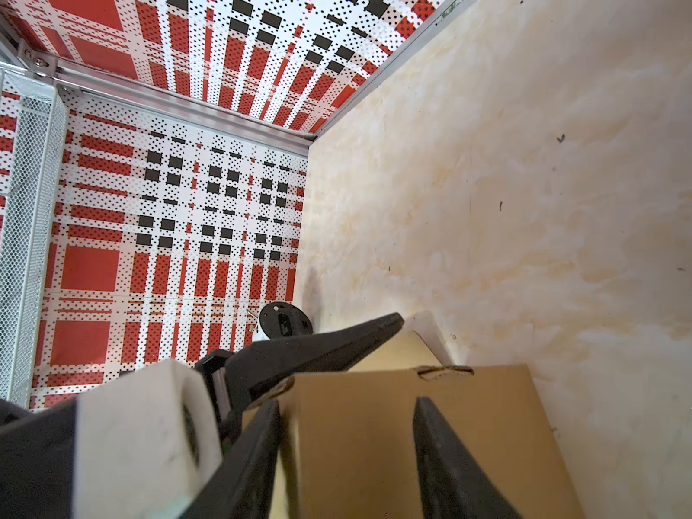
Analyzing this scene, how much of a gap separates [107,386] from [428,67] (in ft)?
1.069

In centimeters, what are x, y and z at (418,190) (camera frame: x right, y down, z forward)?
(7.0, -6.1, 27.6)

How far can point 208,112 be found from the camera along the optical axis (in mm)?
541

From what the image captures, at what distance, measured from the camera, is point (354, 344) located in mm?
144

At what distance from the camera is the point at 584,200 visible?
0.515 feet

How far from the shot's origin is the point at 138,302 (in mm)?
519

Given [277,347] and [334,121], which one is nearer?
[277,347]

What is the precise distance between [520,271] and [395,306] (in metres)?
0.127

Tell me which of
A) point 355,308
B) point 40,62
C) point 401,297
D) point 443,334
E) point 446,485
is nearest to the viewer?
point 446,485

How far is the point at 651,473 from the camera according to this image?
125 mm

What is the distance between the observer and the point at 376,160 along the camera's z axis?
349 millimetres

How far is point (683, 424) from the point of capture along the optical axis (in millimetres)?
119

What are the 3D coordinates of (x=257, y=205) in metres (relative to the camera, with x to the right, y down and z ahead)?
(-0.186, -0.107, 0.614)

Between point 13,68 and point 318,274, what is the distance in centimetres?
52.8

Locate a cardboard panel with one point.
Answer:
(354, 448)

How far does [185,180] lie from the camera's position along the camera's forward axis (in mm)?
550

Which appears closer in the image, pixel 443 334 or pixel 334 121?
pixel 443 334

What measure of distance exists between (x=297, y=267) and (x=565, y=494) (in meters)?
0.485
